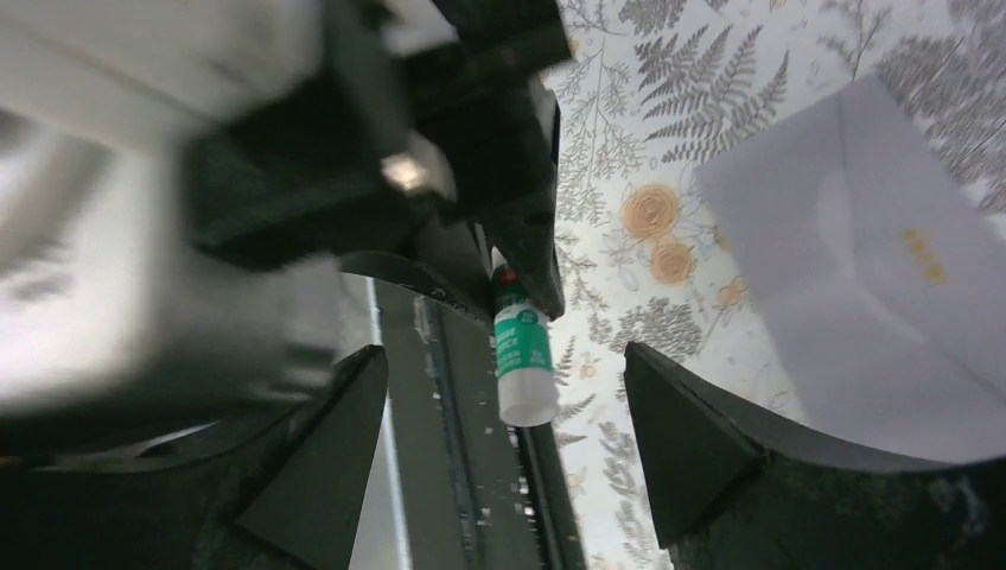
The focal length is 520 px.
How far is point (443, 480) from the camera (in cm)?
39.7
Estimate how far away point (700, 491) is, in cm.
9.3
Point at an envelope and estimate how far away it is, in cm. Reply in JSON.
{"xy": [871, 254], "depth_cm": 27.1}
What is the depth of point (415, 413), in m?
0.43
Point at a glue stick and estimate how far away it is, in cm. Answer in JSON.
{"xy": [529, 392], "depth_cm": 16.5}
